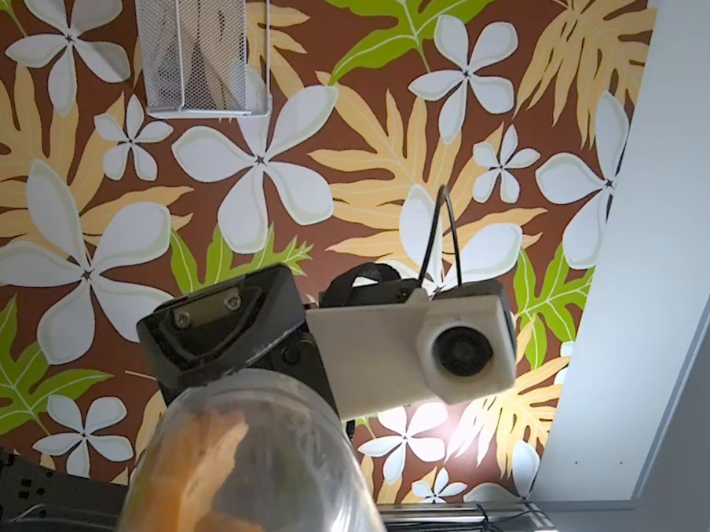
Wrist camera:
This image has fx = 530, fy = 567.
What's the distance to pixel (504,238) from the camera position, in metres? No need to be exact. 0.83 metres
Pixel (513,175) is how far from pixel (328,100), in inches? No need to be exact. 11 inches
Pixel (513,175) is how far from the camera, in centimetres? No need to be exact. 82 centimetres
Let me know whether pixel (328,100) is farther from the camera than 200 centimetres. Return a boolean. false
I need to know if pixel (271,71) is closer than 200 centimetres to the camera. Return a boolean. true
